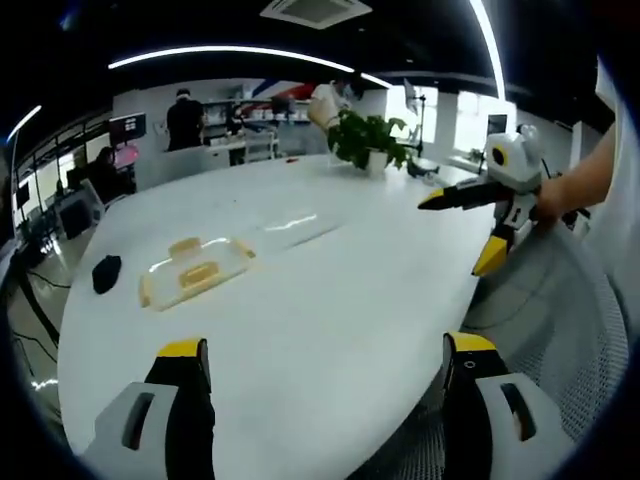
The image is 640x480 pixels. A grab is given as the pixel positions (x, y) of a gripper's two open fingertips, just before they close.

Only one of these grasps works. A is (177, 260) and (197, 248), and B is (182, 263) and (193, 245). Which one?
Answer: B

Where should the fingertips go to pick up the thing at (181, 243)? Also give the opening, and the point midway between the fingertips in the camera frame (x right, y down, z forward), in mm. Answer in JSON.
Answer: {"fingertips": [[167, 264], [205, 245]], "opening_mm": 82, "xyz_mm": [-242, 24, 313]}

